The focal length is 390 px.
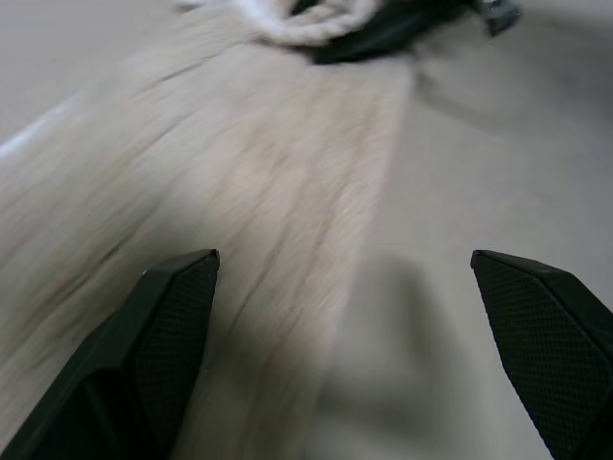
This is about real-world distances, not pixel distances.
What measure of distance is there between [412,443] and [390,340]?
0.027 m

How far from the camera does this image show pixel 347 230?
0.415ft

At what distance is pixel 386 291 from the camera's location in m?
0.118

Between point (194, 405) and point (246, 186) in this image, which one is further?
point (246, 186)

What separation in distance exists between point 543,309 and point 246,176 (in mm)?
92

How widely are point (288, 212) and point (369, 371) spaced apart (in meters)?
0.053

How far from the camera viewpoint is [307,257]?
0.117 meters

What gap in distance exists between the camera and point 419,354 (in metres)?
0.110

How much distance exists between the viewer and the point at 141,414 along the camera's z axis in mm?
61

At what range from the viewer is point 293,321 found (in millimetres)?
105

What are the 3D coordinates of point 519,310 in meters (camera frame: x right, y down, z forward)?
(0.046, 0.017, 0.082)

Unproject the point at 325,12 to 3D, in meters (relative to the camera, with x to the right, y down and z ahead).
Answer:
(0.009, -0.098, 0.171)

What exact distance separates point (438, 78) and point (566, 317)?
17.2 centimetres

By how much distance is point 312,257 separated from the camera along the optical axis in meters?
0.117

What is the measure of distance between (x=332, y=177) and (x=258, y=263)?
0.045 meters

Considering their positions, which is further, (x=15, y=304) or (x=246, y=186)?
(x=246, y=186)

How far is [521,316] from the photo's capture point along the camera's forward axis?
0.081 m

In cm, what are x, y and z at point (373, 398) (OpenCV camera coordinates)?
(1.8, 4.4, 10.0)

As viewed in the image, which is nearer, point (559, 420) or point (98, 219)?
point (559, 420)

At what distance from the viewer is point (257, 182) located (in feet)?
0.421

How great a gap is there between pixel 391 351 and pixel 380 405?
1.5 cm
